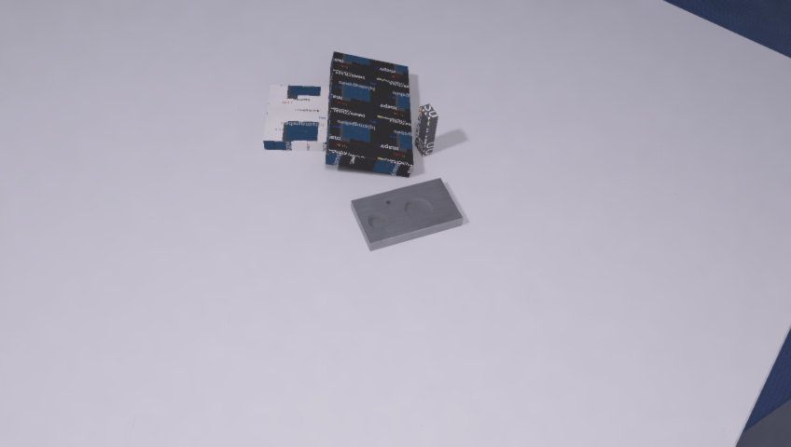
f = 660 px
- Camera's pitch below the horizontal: 53 degrees
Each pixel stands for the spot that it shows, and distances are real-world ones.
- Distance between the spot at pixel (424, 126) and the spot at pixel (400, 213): 9.0 cm
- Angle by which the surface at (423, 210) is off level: 0 degrees
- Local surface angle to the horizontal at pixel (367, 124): 12 degrees
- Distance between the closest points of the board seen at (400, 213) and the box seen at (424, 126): 3.8 cm
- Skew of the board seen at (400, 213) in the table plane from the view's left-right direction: 22 degrees
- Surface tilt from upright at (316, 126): 90 degrees
